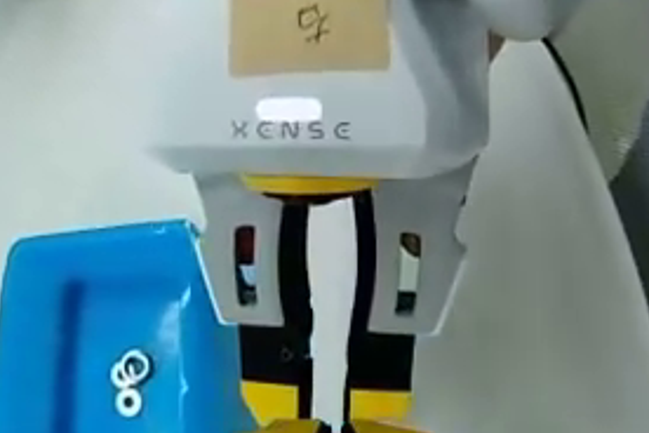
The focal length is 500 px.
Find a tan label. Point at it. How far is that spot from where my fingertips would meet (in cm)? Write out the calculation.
Where the fingertips would meet: pixel (346, 430), depth ≈ 11.6 cm
Tan label: pixel (318, 24), depth ≈ 7.5 cm
Forward = object depth - fingertip depth = 7.5 - 11.6 = -4.1 cm
Right of the fingertips ≈ -0.6 cm
Down from the fingertips ≈ -8.6 cm
Distance = √(forward² + right² + down²) = √((-4.1)² + (-0.6)² + (-8.6)²) = 9.5 cm
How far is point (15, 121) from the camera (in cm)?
36.8
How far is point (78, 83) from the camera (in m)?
0.380
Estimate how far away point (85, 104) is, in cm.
36.5
